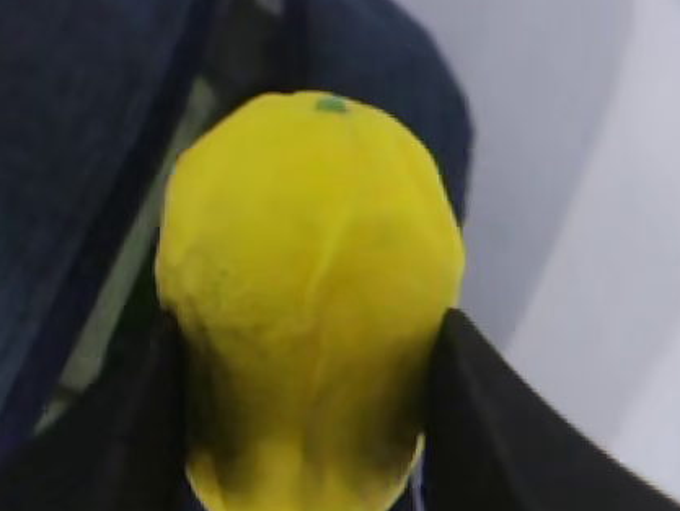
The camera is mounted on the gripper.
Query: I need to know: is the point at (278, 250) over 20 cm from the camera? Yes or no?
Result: no
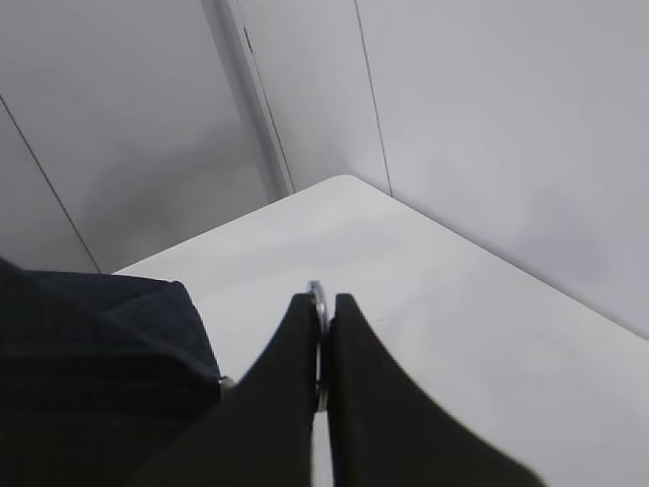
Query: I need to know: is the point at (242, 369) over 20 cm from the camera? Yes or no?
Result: yes
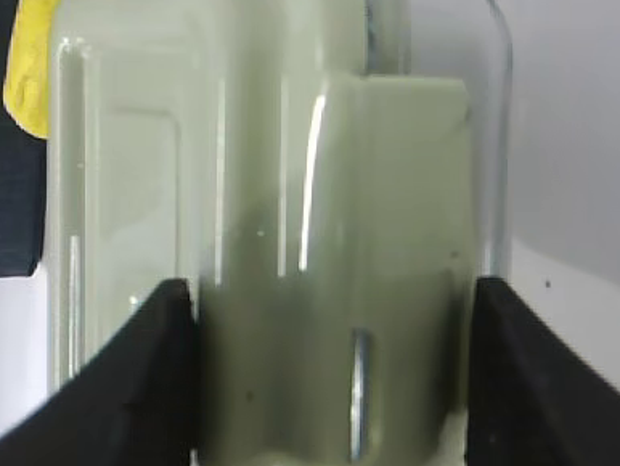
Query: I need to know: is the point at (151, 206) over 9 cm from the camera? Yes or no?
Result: yes
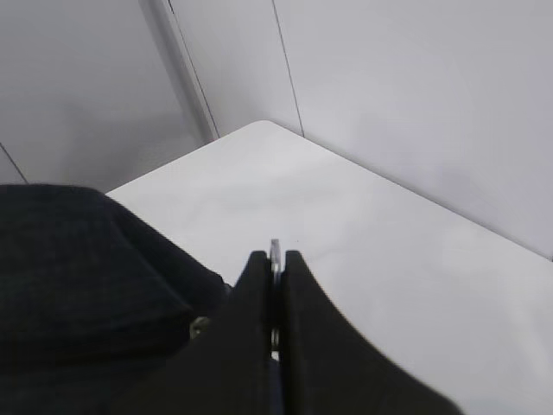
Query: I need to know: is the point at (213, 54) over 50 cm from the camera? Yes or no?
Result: yes
